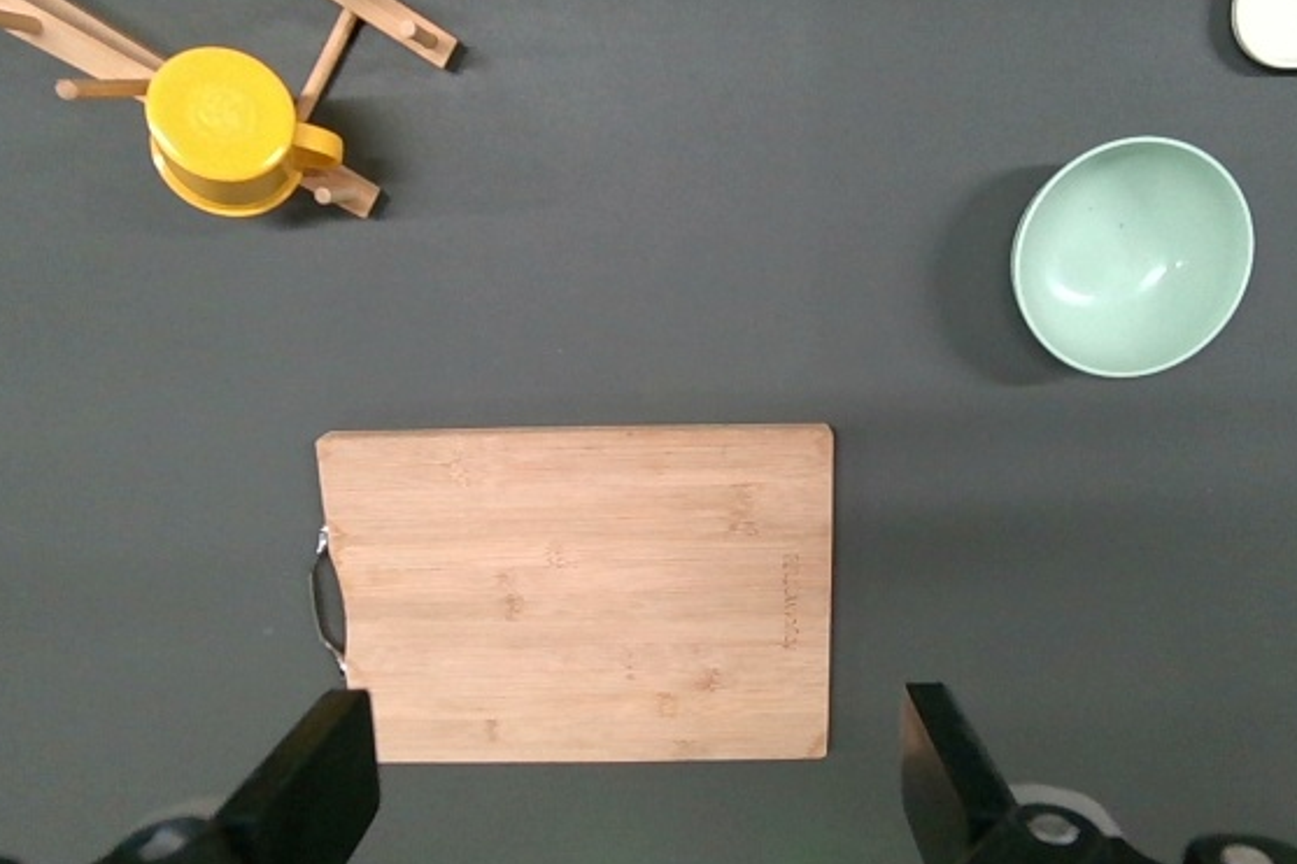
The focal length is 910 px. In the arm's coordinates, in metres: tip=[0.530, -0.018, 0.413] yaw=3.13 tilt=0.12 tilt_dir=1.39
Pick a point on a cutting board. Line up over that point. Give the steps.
Cutting board: pixel (578, 590)
Going straight down, the gripper lands at: (695, 364)
Offset right in the image ≈ -0.080 m
Offset up in the image ≈ -0.147 m
Image right, in the arm's axes = (cos(yaw), sin(yaw)) = (cos(3.13), sin(3.13)) = (-1.000, 0.012)
Image up, in the arm's axes = (-sin(yaw), cos(yaw)) = (-0.012, -1.000)
Move = offset right × image right + offset up × image up = -0.080 × (-1.000, 0.012) + (-0.147) × (-0.012, -1.000) = (0.082, 0.146) m
Target = tip + move = (0.530, -0.018) + (0.082, 0.146) = (0.612, 0.128) m
Length of the move = √(0.082² + 0.146²) = 0.167 m
Lined up to begin with (within 0.02 m)? 0.167 ≥ 0.02, so no
